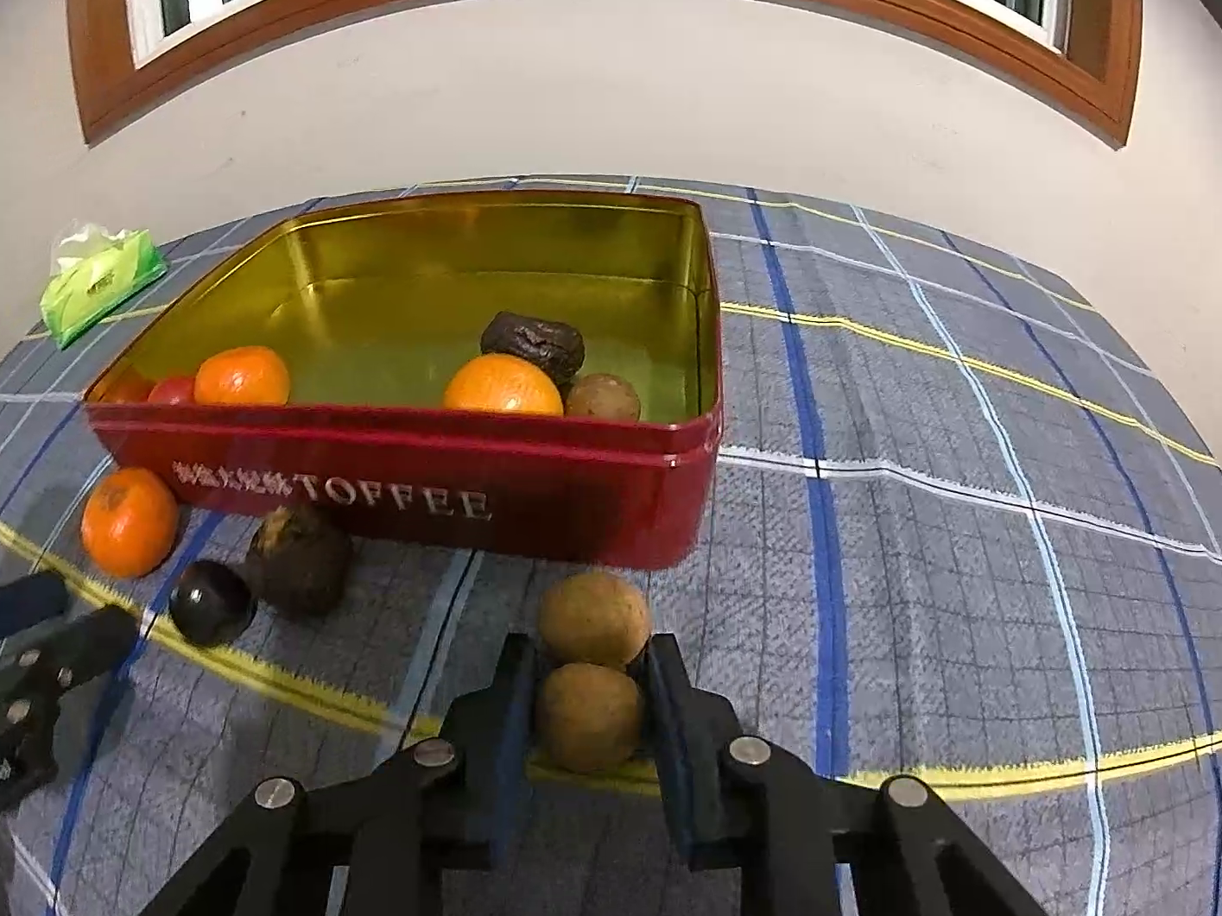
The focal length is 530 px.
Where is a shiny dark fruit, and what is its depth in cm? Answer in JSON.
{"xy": [210, 603], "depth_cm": 11.8}
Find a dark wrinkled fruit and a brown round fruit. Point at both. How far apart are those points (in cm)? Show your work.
Dark wrinkled fruit: pixel (534, 344), depth ≈ 17.4 cm
Brown round fruit: pixel (589, 716), depth ≈ 10.0 cm
Difference in the image plane ≈ 9.9 cm
Depth difference = 17.4 - 10.0 = 7.4 cm
Distance = √(difference in the image plane² + depth difference²) = √(9.9² + 7.4²) = 12.4 cm
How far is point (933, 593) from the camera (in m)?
0.139
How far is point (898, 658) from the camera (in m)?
0.127
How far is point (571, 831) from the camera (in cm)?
10.3
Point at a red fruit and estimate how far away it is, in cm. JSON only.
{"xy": [173, 389], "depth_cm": 17.0}
